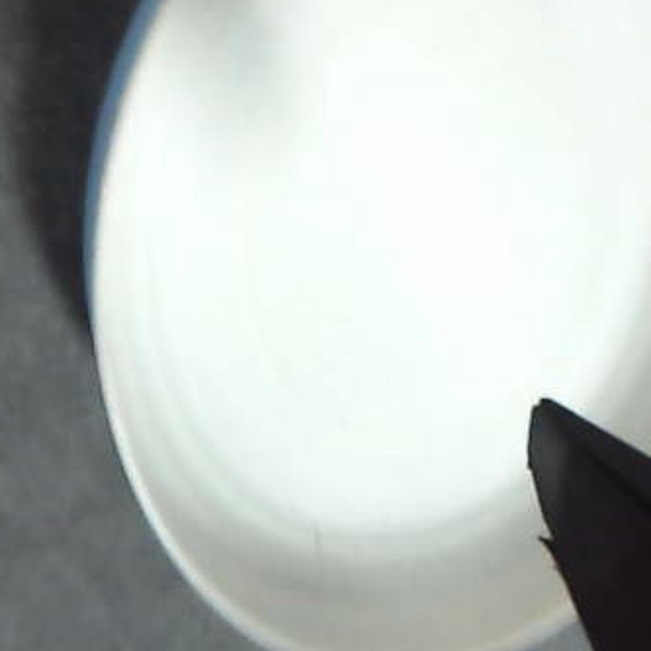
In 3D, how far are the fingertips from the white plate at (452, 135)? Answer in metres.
0.110 m
